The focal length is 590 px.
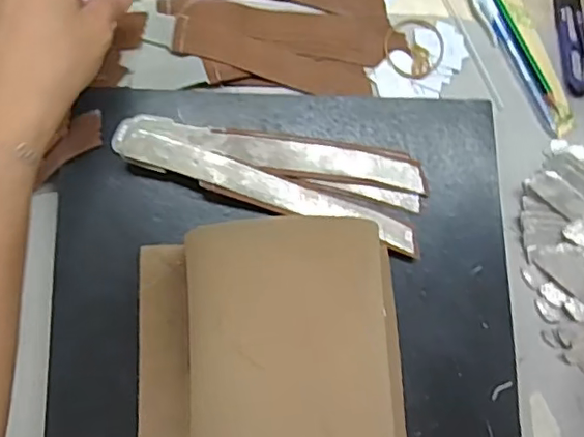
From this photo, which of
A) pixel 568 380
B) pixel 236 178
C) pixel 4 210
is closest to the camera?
pixel 4 210

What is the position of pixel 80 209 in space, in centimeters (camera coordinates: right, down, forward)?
(-13.8, -0.6, 38.5)

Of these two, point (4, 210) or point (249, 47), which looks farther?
point (249, 47)

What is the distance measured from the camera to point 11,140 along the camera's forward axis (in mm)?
296

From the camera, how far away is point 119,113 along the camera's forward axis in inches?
15.64

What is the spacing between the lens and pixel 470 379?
396 mm

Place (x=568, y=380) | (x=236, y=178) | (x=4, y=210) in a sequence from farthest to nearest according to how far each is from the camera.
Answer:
(x=568, y=380), (x=236, y=178), (x=4, y=210)

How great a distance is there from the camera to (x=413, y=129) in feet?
1.376

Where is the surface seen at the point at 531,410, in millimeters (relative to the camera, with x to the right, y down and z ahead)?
(169, 136, 419)

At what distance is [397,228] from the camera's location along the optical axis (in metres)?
0.404

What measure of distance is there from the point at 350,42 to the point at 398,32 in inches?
1.49

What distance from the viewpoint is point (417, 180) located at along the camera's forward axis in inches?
16.09

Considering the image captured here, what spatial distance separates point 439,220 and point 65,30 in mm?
261

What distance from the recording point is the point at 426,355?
0.396 meters

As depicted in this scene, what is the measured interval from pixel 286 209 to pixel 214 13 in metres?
0.150

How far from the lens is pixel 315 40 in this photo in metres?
0.441

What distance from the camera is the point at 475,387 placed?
1.297 ft

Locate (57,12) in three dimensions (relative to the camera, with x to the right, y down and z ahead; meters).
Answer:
(-0.125, -0.110, 0.318)

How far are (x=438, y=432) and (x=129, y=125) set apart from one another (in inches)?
11.22

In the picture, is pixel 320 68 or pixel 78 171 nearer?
pixel 78 171

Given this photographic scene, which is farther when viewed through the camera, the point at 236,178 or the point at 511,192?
the point at 511,192

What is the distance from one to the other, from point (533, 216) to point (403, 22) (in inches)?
6.85

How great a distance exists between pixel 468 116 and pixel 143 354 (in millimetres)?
276
